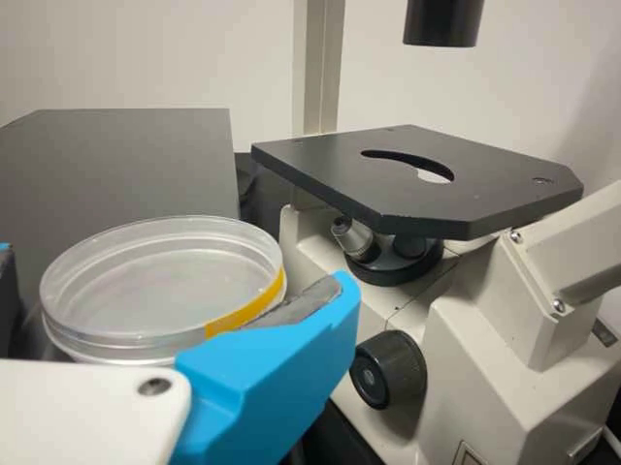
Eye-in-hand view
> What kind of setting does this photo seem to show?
It looks like a laboratory workspace with a microscope near a pale wall.
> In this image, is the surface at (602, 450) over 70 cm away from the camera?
No.
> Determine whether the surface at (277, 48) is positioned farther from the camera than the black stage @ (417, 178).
Yes.
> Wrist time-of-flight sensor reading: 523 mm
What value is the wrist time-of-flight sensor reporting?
The wrist time-of-flight sensor is reporting 523 mm.
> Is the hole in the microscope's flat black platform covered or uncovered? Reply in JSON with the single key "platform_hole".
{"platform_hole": "uncovered"}
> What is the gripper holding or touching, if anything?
The gripper is at a clear, round, shallow dish with a strip of yellow tape on its side.
